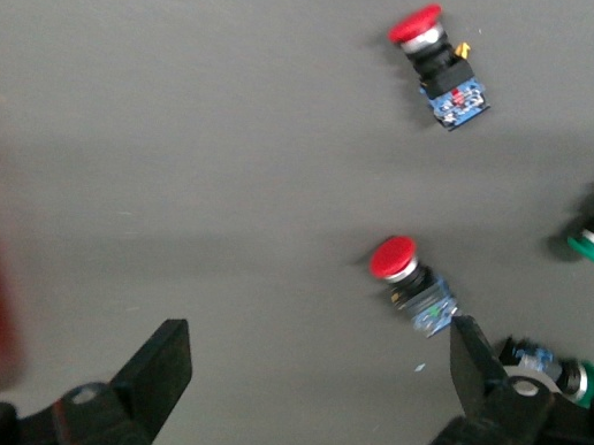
Operator: How far must the end effector move forward until its tips are level with the red button at (396, 253)? Report lengths in millimetres.
Robot: 162 mm
Operator: how far sideways is the red button at (396, 253) from the tool tip
Report lengths in millimetres.
Robot: 44 mm right
